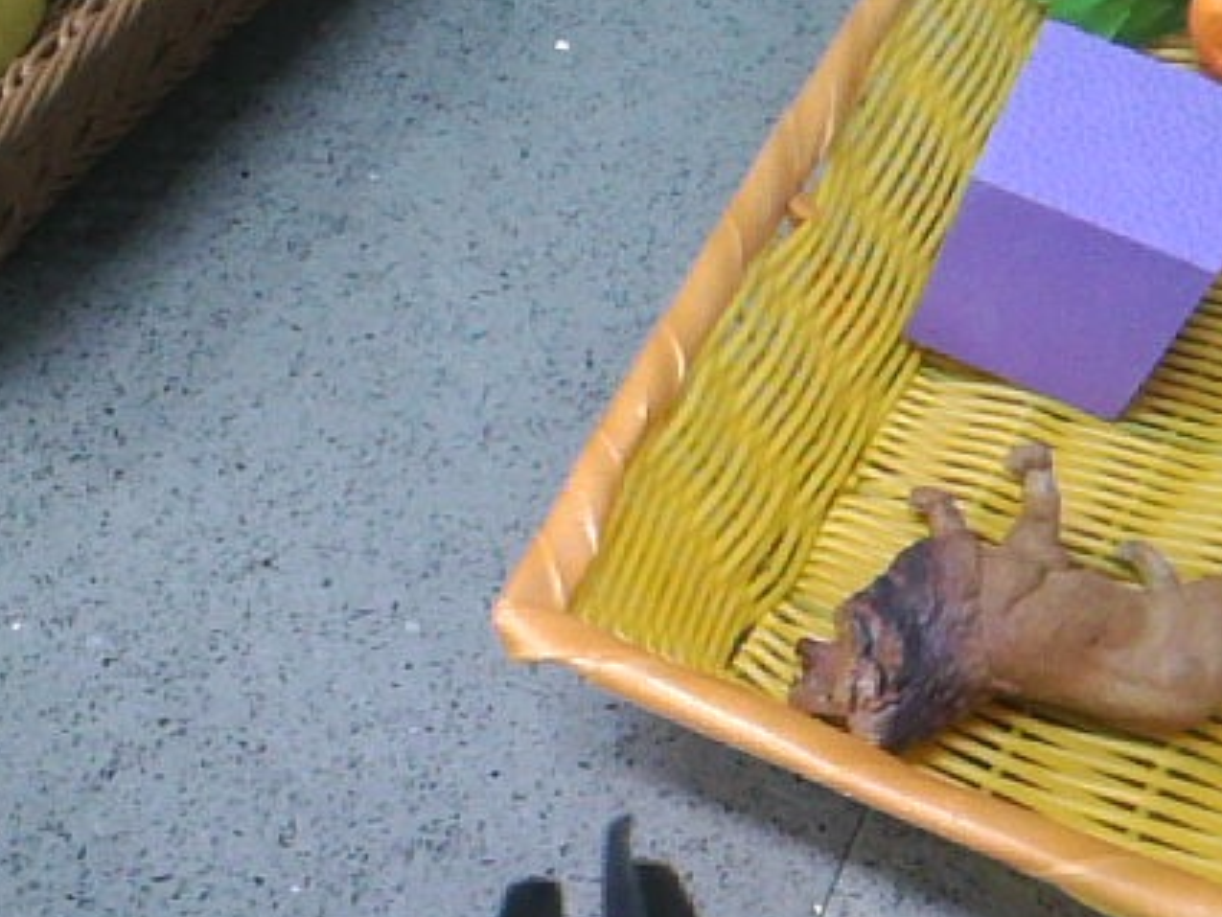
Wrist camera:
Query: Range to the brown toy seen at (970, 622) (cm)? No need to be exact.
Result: approximately 30 centimetres
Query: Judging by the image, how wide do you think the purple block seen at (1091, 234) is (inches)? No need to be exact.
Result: approximately 2 inches
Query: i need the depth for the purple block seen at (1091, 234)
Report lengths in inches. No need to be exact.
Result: approximately 13 inches
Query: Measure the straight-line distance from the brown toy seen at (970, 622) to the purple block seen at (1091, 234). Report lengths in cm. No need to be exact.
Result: approximately 10 centimetres
